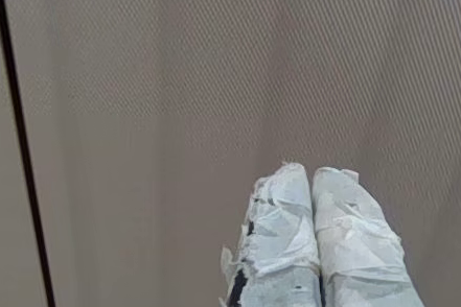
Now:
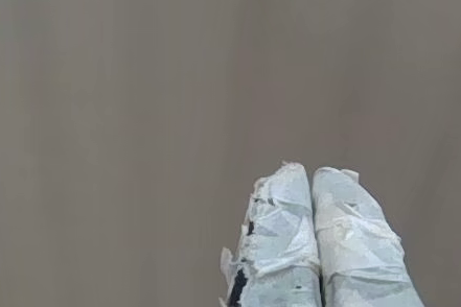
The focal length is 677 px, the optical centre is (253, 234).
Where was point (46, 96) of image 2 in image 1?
[378, 139]
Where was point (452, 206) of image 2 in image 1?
out of view
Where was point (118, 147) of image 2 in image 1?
[432, 187]
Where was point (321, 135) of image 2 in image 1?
out of view
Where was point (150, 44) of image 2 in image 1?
out of view
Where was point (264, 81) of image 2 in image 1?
out of view
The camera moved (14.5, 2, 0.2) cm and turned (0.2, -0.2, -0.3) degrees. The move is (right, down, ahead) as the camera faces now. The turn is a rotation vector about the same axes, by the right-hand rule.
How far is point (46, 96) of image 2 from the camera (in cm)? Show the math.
Match in image 1: (378, 139)
Lens distortion: small
With the camera's turn undone = (378, 139) rotated by (-0.2, 0.2, 0.3) degrees = (381, 142)
Shift in x = 381 - 46 = 335 px
Pixels from centre = 381 - 253 = 128 px
Depth = (focal length * move right - pixels from centre * move ahead) / shift = (677 * 14.5 - 128 * 0.2) / 335 = (9816.5 - 25.6) / 335 = 9790.9 / 335 = 29.2 cm
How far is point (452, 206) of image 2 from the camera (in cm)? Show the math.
Match in image 1: out of view, so can't triangulate
Depth ~ 32.0 cm
